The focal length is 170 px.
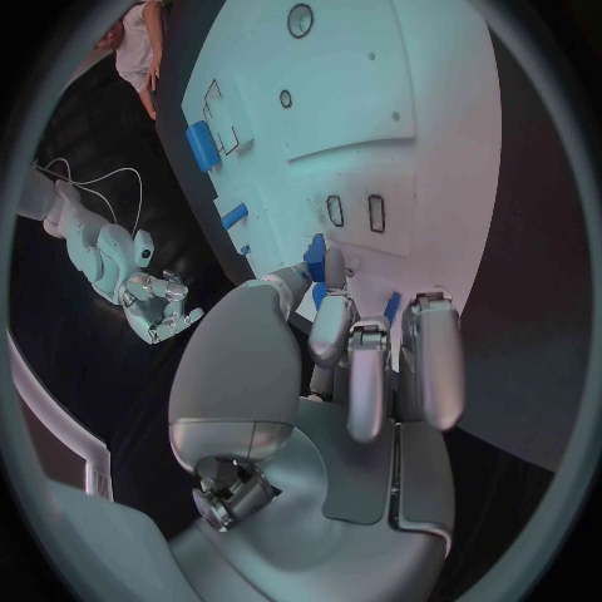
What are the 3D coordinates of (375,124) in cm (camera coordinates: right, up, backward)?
(4.2, 8.3, -7.4)

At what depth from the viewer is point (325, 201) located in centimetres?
13.6

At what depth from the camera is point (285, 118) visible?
108 millimetres

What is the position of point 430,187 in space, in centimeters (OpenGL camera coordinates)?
(7.8, 5.6, -7.8)

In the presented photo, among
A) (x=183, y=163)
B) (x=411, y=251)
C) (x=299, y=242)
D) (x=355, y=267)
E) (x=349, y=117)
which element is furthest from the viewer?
(x=183, y=163)

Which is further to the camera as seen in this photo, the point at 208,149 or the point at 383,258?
the point at 208,149

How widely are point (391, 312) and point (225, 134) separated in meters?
0.234

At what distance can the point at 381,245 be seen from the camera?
123 millimetres

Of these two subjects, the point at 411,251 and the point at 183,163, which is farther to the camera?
the point at 183,163

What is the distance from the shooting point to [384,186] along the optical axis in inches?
3.76

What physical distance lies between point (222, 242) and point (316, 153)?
46.1cm

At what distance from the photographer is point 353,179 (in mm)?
108

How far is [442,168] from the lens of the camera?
6.7 centimetres

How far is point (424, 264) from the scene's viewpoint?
0.362ft

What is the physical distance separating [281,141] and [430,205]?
12.6cm

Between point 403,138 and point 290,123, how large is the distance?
0.290ft

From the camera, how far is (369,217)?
11.7 cm

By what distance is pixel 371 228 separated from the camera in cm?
12.1

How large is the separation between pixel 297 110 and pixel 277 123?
26mm

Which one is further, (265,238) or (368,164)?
(265,238)

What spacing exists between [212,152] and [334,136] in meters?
0.205

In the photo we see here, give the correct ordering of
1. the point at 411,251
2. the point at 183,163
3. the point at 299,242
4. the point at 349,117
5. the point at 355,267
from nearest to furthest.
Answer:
1. the point at 349,117
2. the point at 411,251
3. the point at 355,267
4. the point at 299,242
5. the point at 183,163

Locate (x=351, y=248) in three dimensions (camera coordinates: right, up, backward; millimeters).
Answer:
(45, 41, -156)
